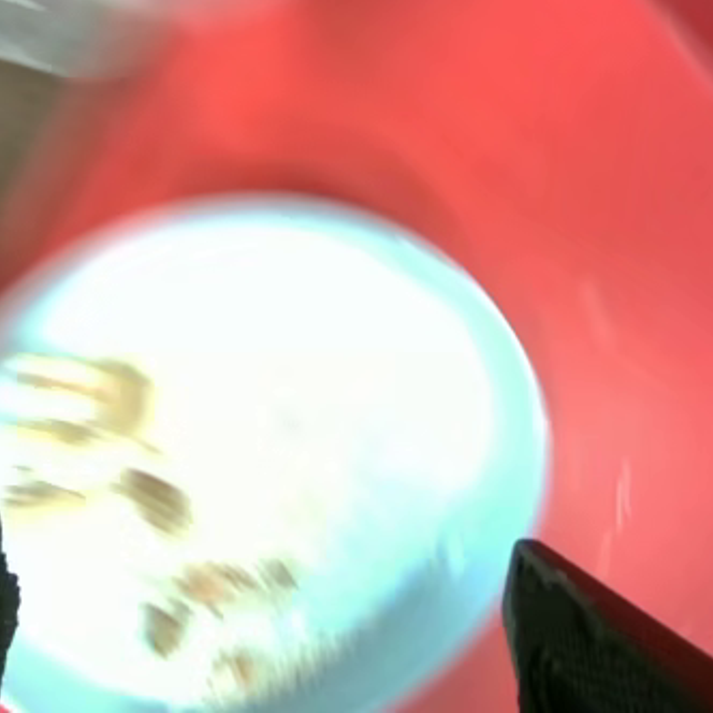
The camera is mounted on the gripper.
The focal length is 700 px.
Q1. Is the large red serving tray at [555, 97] at a distance of less than 0.3 m from the tips of the gripper fingers? (yes/no)
A1. yes

